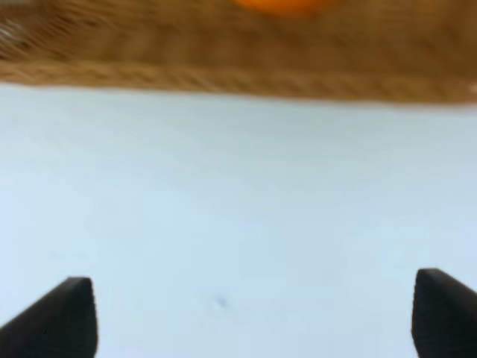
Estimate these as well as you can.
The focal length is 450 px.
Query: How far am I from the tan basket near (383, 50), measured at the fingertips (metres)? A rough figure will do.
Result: 0.18 metres
